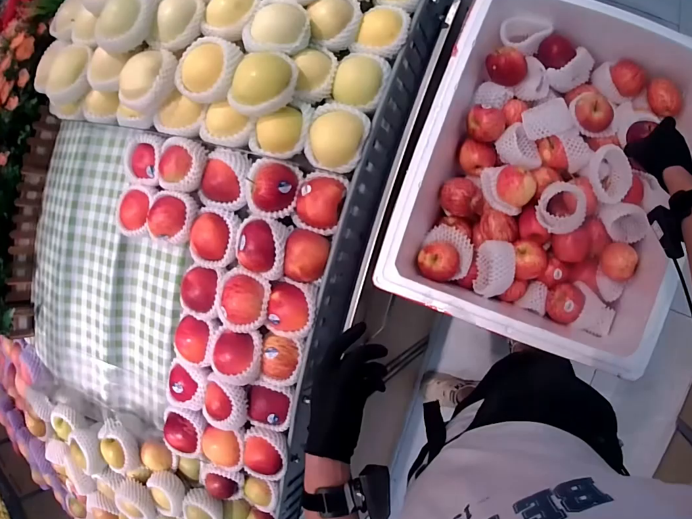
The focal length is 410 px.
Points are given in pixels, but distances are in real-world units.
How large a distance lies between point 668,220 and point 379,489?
19.47 inches

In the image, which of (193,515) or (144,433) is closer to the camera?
(193,515)

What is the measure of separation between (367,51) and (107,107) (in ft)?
1.499

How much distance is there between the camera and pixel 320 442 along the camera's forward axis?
0.419 meters

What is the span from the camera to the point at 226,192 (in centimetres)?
61.5

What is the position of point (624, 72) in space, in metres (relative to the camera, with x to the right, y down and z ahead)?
(0.498, -0.378, 0.579)

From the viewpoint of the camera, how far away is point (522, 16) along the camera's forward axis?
0.639m

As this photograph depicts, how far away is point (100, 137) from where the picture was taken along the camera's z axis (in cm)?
69.2

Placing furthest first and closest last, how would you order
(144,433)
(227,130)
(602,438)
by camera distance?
1. (144,433)
2. (227,130)
3. (602,438)

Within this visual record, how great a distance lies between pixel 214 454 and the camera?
635 mm

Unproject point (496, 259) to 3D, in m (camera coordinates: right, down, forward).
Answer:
(0.256, -0.002, 0.663)

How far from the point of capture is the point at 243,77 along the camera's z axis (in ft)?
1.641

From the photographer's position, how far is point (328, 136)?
1.849 ft

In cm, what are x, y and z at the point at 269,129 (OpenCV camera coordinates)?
(-11.7, -18.9, 57.1)

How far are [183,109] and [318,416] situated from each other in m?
0.481

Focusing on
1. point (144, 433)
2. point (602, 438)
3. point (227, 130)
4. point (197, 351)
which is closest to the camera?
point (602, 438)

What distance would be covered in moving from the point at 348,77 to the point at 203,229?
319 mm

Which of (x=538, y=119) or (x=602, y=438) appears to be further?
(x=538, y=119)

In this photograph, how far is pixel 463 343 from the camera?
57.16 inches

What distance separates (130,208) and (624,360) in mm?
843

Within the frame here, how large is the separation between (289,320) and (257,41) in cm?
41.1

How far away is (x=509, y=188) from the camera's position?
0.657m

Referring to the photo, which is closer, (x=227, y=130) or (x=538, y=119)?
(x=227, y=130)
